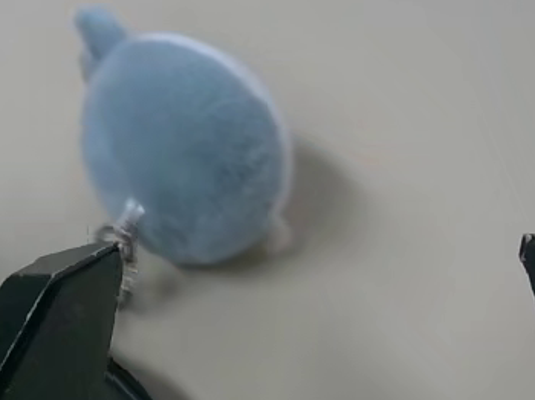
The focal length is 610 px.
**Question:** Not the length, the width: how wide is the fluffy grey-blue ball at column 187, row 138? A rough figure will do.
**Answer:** About 7 cm

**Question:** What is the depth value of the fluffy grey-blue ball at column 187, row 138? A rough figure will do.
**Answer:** About 20 cm

